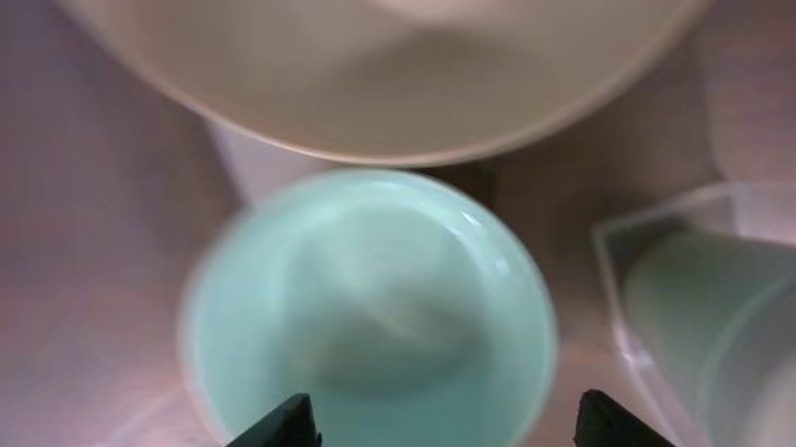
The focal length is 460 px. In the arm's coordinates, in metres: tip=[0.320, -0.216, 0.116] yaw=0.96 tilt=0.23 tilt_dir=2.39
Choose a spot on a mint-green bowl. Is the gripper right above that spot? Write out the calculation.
Mint-green bowl: pixel (396, 294)
Going straight down, the gripper lands at: (443, 277)
Offset right in the picture ≈ -0.021 m
Offset up in the picture ≈ -0.007 m
Picture right, in the arm's axes = (cos(yaw), sin(yaw)) = (cos(0.96), sin(0.96)) = (0.574, 0.819)
Picture up, in the arm's axes = (-sin(yaw), cos(yaw)) = (-0.819, 0.574)
Move = offset right · picture right + offset up · picture up = -0.021 · (0.574, 0.819) + (-0.007) · (-0.819, 0.574) = (-0.006, -0.021) m
Target = tip + move = (0.320, -0.216) + (-0.006, -0.021) = (0.314, -0.237) m
Length of the move = √((-0.006)² + (-0.021)²) = 0.022 m
Lined up (within 0.02 m)? 0.022 ≥ 0.02, so no
